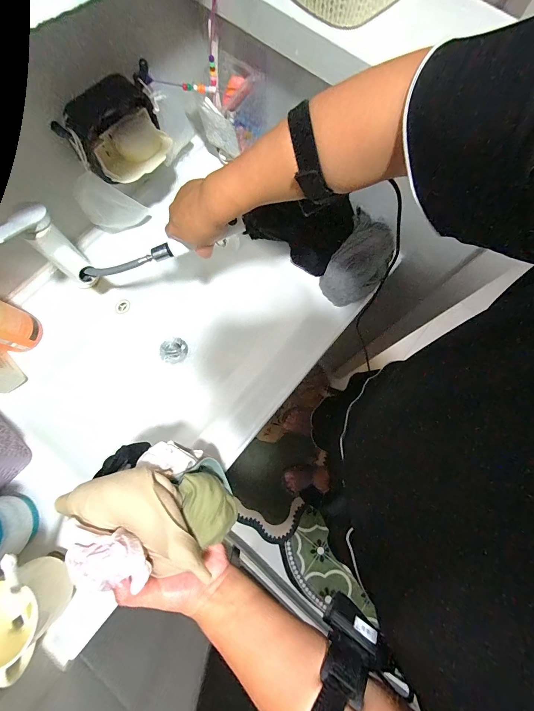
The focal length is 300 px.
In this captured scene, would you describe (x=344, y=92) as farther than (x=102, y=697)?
No

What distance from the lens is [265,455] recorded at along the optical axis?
4.083 feet

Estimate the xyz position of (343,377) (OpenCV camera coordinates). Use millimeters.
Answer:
(337, 98, 1324)

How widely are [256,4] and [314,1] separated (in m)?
0.086

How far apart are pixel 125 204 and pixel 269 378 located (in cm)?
39.1

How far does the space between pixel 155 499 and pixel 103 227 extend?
492mm

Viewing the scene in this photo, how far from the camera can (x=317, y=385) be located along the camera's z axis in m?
1.329

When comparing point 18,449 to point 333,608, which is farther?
point 18,449

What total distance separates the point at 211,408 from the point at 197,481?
28.9 centimetres

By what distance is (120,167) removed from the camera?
46.0 centimetres

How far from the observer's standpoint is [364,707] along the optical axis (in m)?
0.238

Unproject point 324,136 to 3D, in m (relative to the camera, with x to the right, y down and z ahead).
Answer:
(0.048, -0.183, 0.248)

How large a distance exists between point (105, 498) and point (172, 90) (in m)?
0.617

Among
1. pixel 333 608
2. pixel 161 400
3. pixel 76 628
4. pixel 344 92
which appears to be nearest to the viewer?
pixel 344 92

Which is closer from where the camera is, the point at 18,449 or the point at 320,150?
the point at 320,150

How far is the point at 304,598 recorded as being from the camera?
113.7 cm

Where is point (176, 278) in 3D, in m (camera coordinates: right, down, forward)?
(-0.194, -0.165, 0.639)

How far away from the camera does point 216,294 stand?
2.212 ft

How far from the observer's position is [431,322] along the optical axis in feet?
2.011

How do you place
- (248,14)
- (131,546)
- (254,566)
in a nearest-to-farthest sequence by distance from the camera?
(131,546)
(248,14)
(254,566)

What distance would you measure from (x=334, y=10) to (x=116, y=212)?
41.0 cm

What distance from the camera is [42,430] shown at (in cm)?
51.4

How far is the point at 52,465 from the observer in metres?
0.505
